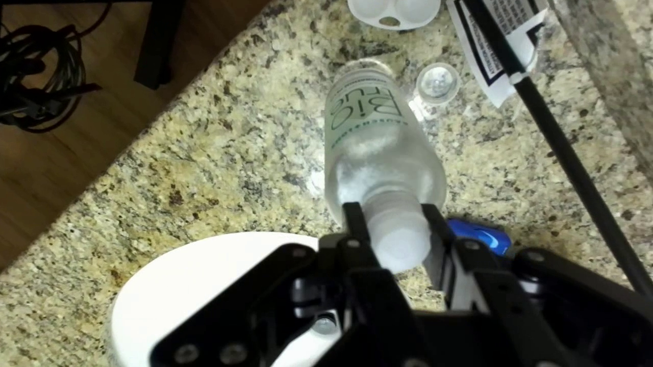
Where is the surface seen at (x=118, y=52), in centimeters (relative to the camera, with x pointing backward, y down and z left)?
(-118.1, -42.0, 65.4)

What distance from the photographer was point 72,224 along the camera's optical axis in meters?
0.384

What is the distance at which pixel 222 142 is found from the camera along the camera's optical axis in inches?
12.85

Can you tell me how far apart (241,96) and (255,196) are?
94mm

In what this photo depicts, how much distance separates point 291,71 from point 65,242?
308 mm

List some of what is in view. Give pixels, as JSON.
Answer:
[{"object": "black cord", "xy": [566, 153]}]

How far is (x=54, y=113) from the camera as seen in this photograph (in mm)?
554

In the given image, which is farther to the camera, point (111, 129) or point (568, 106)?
point (111, 129)

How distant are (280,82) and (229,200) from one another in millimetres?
124

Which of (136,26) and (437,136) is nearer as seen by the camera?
(437,136)

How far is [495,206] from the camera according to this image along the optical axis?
1.081 ft

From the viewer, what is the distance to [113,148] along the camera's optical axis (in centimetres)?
134.9

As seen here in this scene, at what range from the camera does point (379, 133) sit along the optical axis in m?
0.182

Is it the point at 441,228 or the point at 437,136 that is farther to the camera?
the point at 437,136

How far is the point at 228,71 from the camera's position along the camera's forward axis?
297 mm

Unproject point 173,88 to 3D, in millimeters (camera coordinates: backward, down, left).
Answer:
(-1230, -318, 500)

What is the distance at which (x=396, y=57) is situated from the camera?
0.280m

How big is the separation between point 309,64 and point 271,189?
117 millimetres
